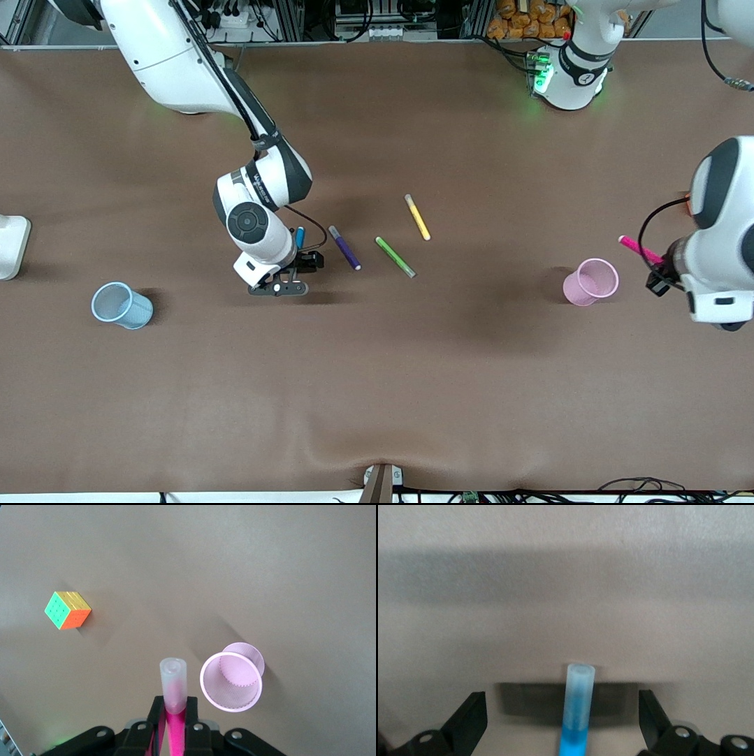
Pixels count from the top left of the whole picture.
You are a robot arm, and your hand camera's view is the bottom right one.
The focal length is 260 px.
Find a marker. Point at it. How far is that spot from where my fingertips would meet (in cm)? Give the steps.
Where the fingertips would meet: pixel (562, 695), depth ≈ 16.4 cm
Marker: pixel (578, 708), depth ≈ 14.1 cm
Ahead = object depth − fingertip depth = 14.1 − 16.4 = -2.3 cm
Right of the fingertips ≈ 1.0 cm
Down from the fingertips ≈ -0.1 cm
Distance = √(ahead² + right² + down²) = √((-2.3)² + 1.0² + (-0.1)²) = 2.5 cm
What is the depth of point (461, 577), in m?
0.142
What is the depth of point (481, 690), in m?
0.156
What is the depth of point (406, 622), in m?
0.149
